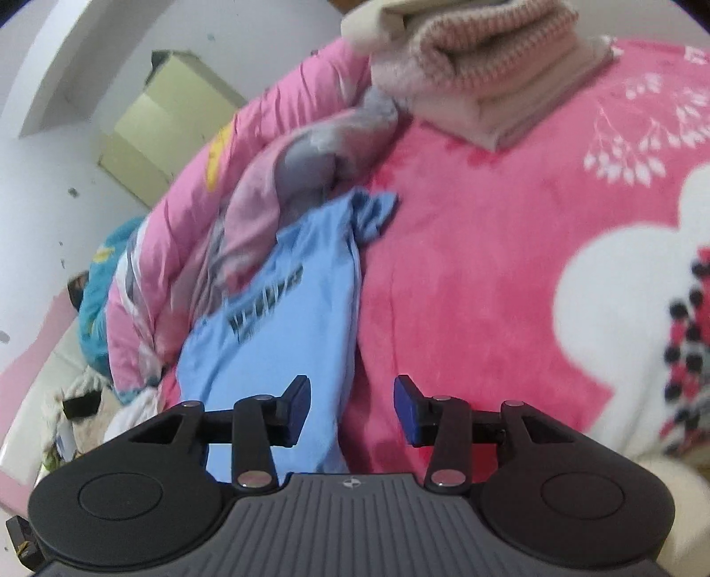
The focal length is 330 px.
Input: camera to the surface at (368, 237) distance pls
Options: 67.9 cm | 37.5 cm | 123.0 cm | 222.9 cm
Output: 37.5 cm
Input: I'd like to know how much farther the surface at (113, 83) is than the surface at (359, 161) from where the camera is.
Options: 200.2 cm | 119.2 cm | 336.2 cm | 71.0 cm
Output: 119.2 cm
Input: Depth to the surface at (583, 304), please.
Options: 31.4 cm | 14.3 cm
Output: 14.3 cm
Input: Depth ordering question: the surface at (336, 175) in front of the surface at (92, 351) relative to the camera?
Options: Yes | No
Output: Yes
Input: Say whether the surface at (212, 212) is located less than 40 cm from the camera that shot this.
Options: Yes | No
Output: No
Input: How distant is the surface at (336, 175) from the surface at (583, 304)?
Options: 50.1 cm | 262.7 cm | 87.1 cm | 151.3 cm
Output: 50.1 cm
